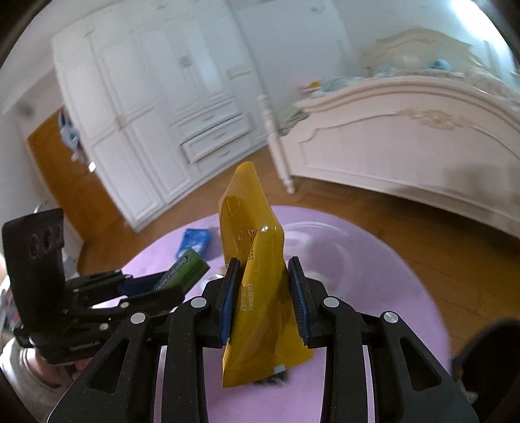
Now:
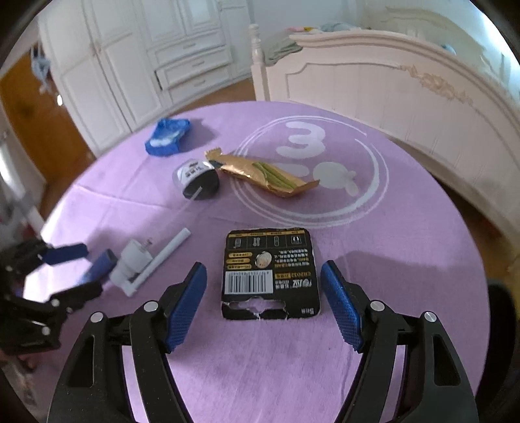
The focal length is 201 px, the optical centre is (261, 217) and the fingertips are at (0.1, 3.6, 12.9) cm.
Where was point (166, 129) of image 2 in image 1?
[191, 240]
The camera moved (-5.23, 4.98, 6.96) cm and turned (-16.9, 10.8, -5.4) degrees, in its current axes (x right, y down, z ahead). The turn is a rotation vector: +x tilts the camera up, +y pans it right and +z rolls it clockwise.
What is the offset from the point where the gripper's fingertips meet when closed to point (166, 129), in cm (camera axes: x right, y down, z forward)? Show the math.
In image 1: (191, 240)
Lens distortion: too large to triangulate
Estimated depth ≈ 23.3 cm
Right of the camera ≈ -12.9 cm
Down from the camera ≈ -11.8 cm
Offset = (right, down, depth) − fingertips = (-12.9, -11.8, 23.3) − (0.1, 3.6, 12.9) = (-13.0, -15.4, 10.4) cm
Would the fingertips close on that exact spot? no
